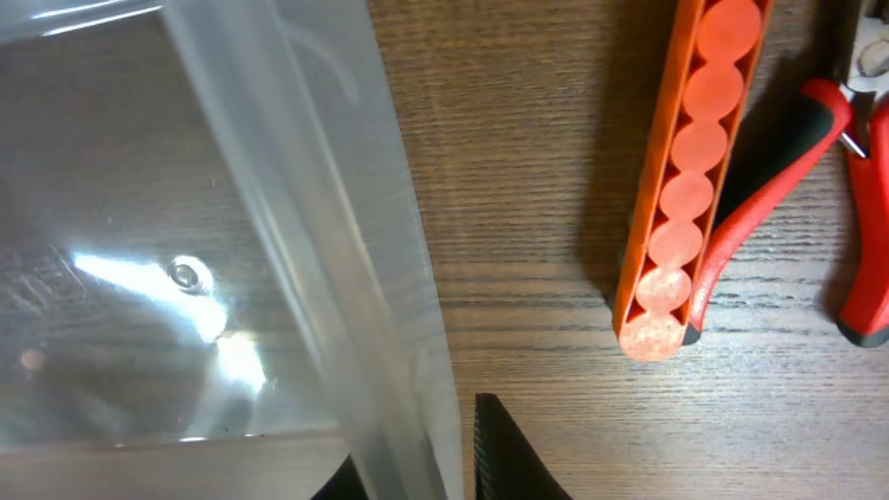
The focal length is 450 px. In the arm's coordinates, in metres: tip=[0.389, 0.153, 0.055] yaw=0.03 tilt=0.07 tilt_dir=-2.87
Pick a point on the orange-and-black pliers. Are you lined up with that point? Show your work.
Orange-and-black pliers: pixel (825, 122)
Spot straight below the gripper: (454, 268)
Offset right in the image ≈ 0.094 m
Offset up in the image ≈ 0.052 m
Image right, in the arm's axes = (cos(yaw), sin(yaw)) = (cos(0.03), sin(0.03)) = (1.000, 0.030)
Image up, in the arm's axes = (-sin(yaw), cos(yaw)) = (-0.030, 1.000)
Move = offset right × image right + offset up × image up = 0.094 × (1.000, 0.030) + 0.052 × (-0.030, 1.000) = (0.092, 0.055) m
Target = tip + move = (0.389, 0.153) + (0.092, 0.055) = (0.481, 0.208) m
Distance to move = √(0.092² + 0.055²) = 0.107 m
Lined up (within 0.02 m)? 0.107 ≥ 0.02, so no
